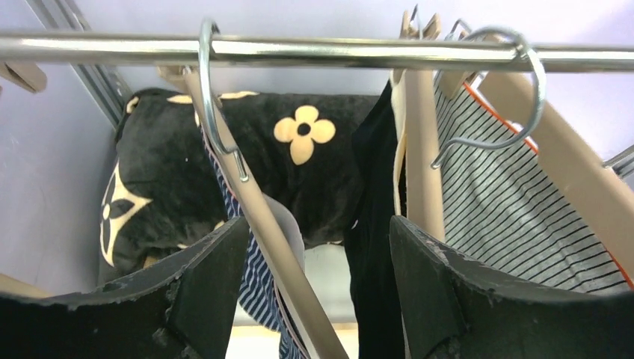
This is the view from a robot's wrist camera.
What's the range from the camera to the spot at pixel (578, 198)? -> Around 7.5 inches.
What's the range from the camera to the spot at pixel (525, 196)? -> Around 9.2 inches.
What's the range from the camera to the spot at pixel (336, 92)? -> Around 25.7 inches.
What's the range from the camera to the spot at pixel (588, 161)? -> Around 7.1 inches.
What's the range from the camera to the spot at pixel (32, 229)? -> Around 17.2 inches.
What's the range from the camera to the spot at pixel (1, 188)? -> Around 15.5 inches.
